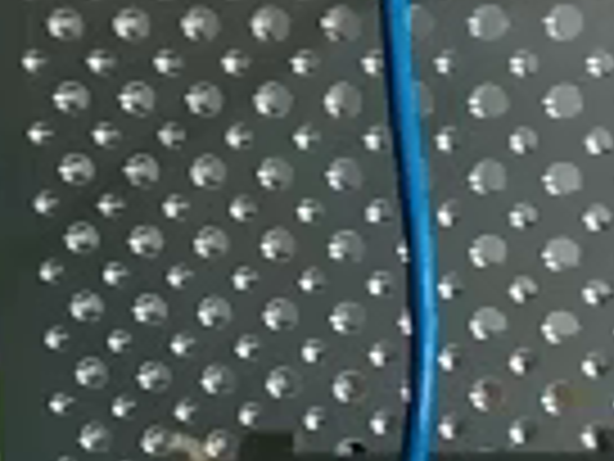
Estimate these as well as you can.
1. camera to the point at (548, 214) distance pls
Approximately 36.0 cm.
2. how far away is the point at (313, 282) from the point at (196, 246)
Approximately 3.5 cm.
3. At what distance from the camera does the point at (178, 228) appear?
Approximately 39.3 cm.
4. I need the actual distance from the point at (178, 228) to the point at (11, 33), not the on-screen one.
Approximately 7.2 cm.
5. Determine whether the point at (74, 422) is located at a distance greater than 80 cm from the camera.
No.
6. camera to the point at (11, 33) distance pls
Approximately 40.0 cm.
7. Check whether the distance from the camera to the point at (196, 246) is below 20 cm.
No.
8. What's the distance to the point at (313, 282) from the camera position?
Approximately 38.6 cm.
